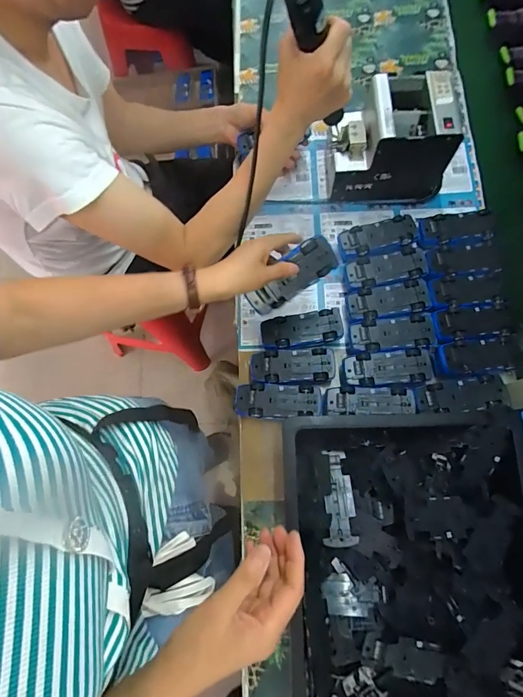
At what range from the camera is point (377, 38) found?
0.835 meters

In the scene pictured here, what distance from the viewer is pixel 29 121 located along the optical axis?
1.350 feet

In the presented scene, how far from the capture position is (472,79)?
78.4cm

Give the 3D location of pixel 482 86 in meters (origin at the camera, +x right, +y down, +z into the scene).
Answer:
(0.465, -0.551, 0.774)

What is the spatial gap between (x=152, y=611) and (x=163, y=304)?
0.300 m

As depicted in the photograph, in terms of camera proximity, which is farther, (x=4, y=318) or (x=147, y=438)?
(x=147, y=438)

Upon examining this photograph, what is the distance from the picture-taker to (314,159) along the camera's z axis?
73.4 cm

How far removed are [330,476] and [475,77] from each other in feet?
2.895

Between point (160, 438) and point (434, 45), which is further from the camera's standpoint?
point (434, 45)

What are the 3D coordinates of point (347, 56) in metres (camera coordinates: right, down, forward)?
(0.108, -0.365, 0.461)

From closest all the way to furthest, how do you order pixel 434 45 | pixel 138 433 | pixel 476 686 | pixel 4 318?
pixel 4 318 < pixel 138 433 < pixel 476 686 < pixel 434 45

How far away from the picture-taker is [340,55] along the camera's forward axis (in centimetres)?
45.1

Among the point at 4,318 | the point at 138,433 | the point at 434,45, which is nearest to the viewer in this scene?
the point at 4,318

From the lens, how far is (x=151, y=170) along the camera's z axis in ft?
2.946

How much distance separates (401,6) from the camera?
860 mm

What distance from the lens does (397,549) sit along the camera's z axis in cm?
46.4

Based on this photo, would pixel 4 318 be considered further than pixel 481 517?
No

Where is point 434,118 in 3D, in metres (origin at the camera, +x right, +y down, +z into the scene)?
(0.263, -0.350, 0.562)

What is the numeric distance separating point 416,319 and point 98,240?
572 mm

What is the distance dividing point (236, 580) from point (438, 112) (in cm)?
68.2

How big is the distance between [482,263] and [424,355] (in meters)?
0.197

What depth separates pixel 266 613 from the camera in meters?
0.287

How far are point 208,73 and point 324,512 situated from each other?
1411 mm
